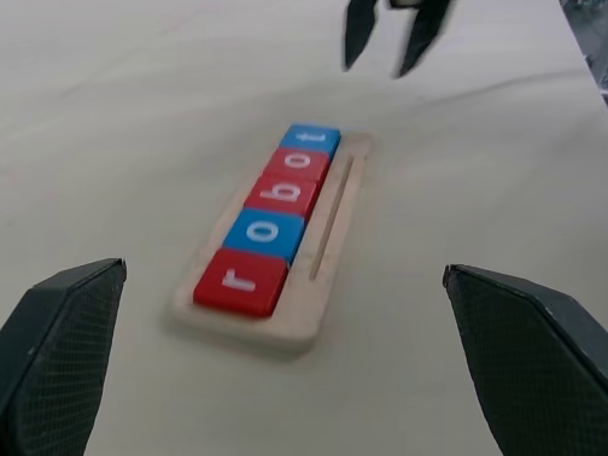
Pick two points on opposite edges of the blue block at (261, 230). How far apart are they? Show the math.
Real span ≈ 3.0 cm
Edges: (232, 224), (299, 240)
Span in pixels = √((299 − 232)² + (240 − 224)²) = 69 px
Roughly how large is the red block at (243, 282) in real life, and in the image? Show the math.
Real span ≈ 3.0 cm
Edges: (204, 274), (280, 290)
Span in pixels = √((280 − 204)² + (290 − 274)²) = 78 px
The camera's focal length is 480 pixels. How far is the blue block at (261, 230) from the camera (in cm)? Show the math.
Depth = focal length × real span / span in pixels = 480 × 3.0 / 69 = 20.9 cm
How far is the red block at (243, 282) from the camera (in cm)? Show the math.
Depth = focal length × real span / span in pixels = 480 × 3.0 / 78 = 18.5 cm
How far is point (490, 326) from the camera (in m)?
0.08
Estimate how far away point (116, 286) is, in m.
0.10
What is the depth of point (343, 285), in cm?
19.9
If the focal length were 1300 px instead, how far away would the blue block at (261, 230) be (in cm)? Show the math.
Depth = focal length × real span / span in pixels = 1300 × 3.0 / 69 = 56.5 cm
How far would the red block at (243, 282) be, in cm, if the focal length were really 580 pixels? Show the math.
Depth = focal length × real span / span in pixels = 580 × 3.0 / 78 = 22.3 cm
